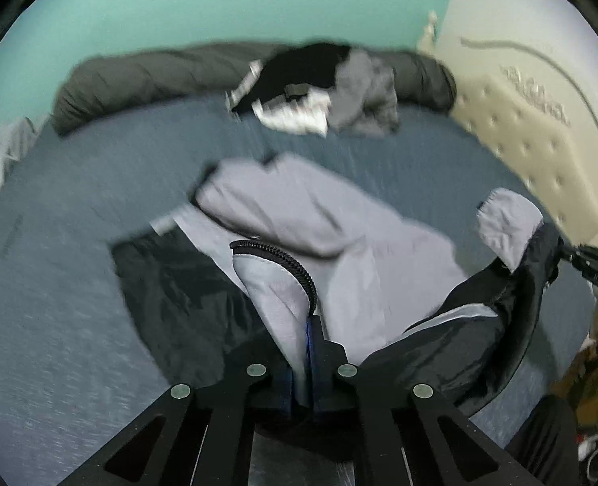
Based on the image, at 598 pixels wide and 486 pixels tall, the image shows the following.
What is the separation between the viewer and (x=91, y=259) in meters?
0.29

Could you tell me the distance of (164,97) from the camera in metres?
0.64

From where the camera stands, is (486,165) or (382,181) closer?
(382,181)

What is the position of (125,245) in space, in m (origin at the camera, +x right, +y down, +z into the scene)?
(-0.271, -0.001, 0.317)

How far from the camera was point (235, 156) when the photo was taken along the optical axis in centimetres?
50.3

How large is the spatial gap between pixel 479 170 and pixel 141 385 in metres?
1.03

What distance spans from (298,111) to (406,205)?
407mm

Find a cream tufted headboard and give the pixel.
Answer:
(539,143)

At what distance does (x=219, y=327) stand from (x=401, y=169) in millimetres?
559

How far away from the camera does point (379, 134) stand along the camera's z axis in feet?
2.31

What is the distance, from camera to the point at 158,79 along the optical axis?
1.945 feet

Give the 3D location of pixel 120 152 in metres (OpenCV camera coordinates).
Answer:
(-0.451, -0.239, 0.474)

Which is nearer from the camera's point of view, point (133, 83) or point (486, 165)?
point (133, 83)

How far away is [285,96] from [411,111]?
0.62 metres

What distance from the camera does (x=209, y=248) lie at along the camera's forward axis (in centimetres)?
33.4

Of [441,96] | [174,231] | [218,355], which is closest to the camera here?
[218,355]

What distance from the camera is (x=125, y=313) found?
0.827 feet

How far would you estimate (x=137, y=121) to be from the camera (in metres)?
0.58
